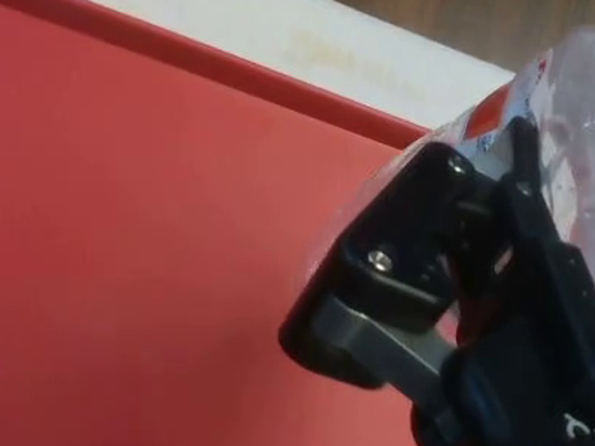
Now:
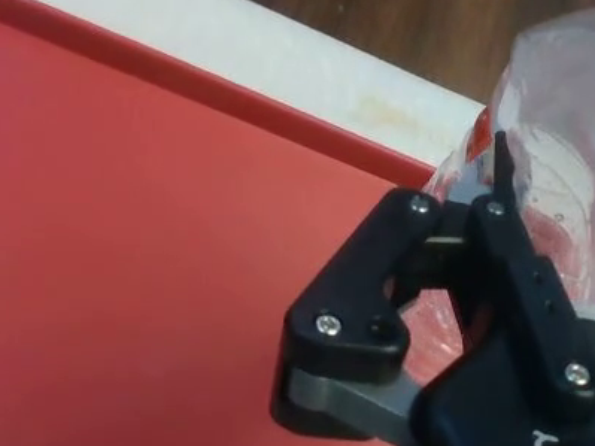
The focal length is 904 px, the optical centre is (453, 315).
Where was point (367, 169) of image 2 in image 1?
[302, 110]
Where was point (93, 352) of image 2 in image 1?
[32, 309]
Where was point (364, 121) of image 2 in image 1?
[298, 60]
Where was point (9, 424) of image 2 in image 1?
out of view
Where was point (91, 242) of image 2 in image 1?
[23, 197]
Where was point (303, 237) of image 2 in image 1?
[239, 184]
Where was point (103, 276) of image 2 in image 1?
[37, 231]
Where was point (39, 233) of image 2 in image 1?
out of view
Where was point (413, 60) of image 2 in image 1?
out of view
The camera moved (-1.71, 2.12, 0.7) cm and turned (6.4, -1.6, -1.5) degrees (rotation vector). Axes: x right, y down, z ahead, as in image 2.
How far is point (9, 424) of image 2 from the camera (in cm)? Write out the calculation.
Same point in image 1: out of view, so can't triangulate
Estimated depth ~ 36.8 cm
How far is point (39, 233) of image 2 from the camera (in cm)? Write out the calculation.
Same point in image 1: out of view, so can't triangulate
Estimated depth ~ 39.1 cm
